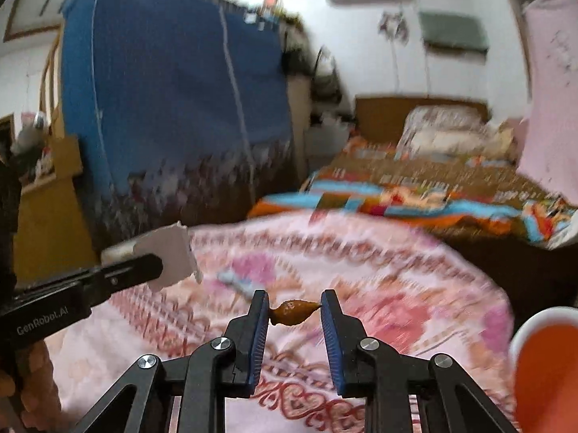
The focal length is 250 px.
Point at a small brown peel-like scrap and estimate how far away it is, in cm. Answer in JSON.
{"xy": [292, 312], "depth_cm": 12.1}
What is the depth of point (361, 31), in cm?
178.5
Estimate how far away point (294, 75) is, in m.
1.787
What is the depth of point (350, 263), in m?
0.248
